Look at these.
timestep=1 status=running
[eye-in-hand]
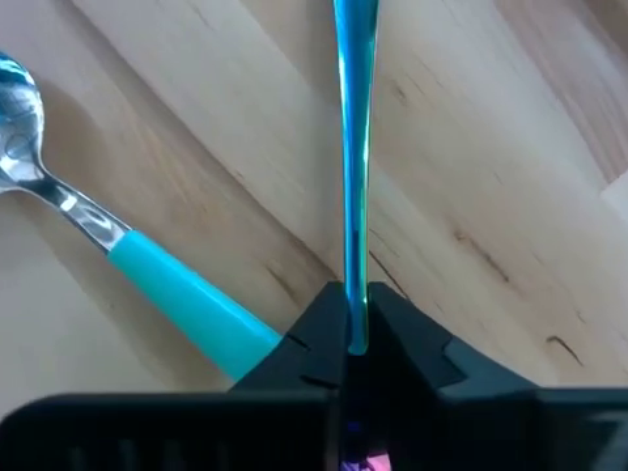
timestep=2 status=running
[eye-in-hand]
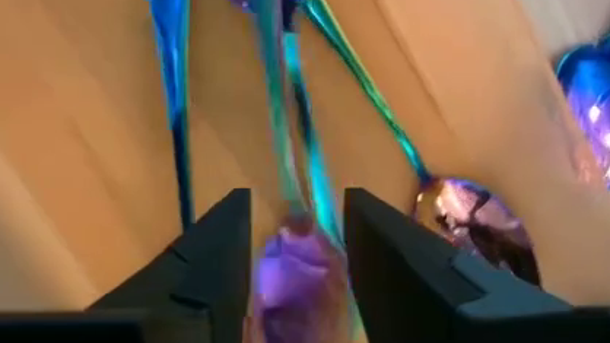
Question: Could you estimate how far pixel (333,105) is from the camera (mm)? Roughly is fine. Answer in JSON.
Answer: {"answer_mm": 194}

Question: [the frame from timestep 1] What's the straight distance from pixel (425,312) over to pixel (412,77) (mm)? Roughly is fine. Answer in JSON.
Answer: {"answer_mm": 71}

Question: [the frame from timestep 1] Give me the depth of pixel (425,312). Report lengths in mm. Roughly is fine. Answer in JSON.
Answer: {"answer_mm": 124}

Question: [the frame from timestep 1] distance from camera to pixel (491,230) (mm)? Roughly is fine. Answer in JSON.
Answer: {"answer_mm": 125}

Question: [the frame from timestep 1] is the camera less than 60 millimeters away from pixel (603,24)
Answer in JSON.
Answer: {"answer": false}

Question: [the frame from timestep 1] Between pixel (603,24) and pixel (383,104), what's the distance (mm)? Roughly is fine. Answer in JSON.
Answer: {"answer_mm": 74}

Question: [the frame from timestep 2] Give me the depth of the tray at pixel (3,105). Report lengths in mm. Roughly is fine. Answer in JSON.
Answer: {"answer_mm": 178}

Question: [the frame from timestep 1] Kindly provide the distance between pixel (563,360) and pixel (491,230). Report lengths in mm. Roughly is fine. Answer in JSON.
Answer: {"answer_mm": 43}

